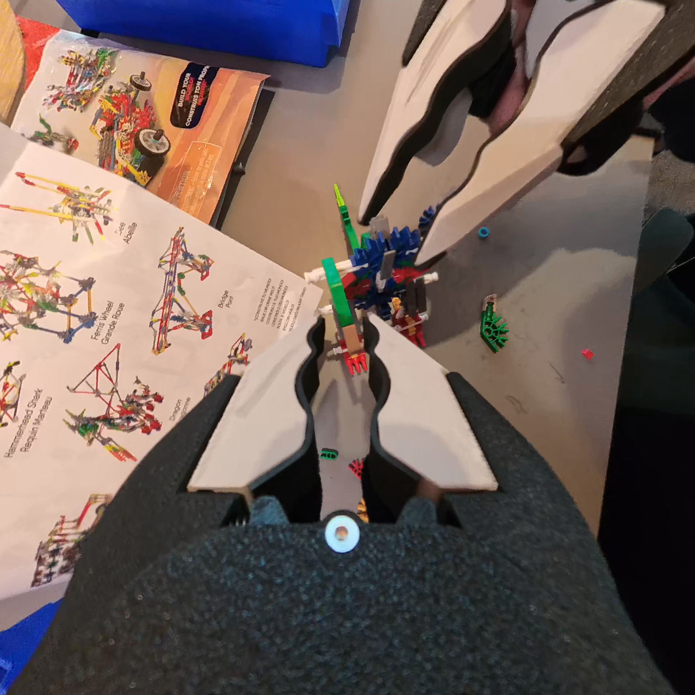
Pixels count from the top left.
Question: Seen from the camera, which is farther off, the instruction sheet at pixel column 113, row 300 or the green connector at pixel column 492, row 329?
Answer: the green connector

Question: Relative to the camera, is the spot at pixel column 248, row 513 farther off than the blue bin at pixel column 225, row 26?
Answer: no

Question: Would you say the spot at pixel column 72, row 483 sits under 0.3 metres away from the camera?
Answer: yes

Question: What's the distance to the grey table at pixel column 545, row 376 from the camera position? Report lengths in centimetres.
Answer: about 26.2 centimetres

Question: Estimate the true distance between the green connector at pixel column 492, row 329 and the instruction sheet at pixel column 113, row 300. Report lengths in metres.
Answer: about 0.273 metres

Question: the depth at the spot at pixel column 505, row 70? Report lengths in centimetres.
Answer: about 13.8 centimetres

